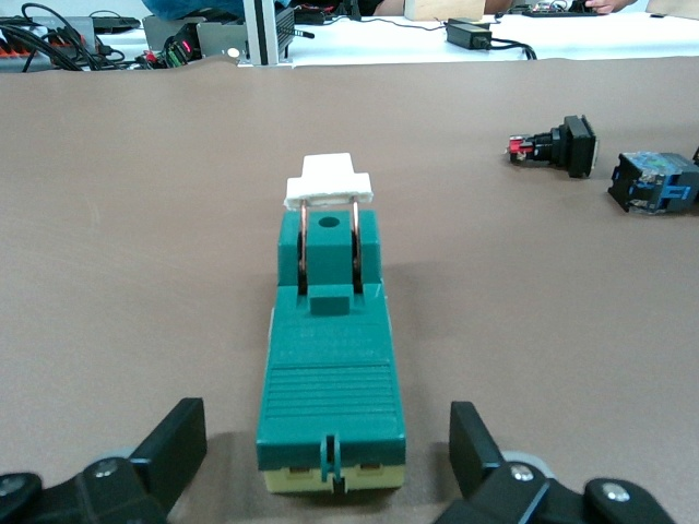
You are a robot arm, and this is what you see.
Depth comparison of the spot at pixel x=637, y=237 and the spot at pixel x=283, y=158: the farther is the spot at pixel x=283, y=158.
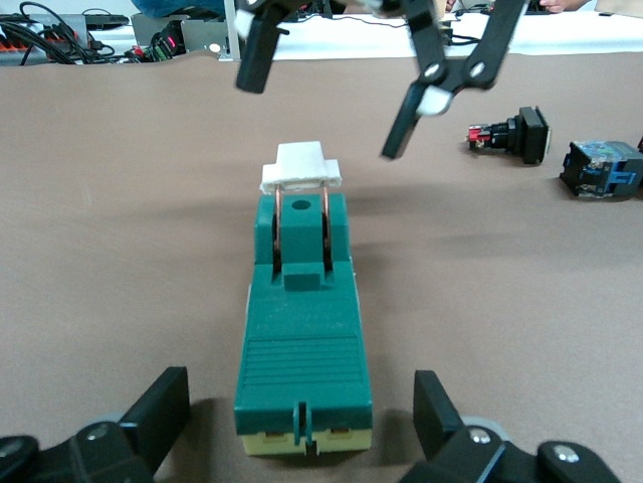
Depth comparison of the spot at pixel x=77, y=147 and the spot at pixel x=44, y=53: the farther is the spot at pixel x=44, y=53.
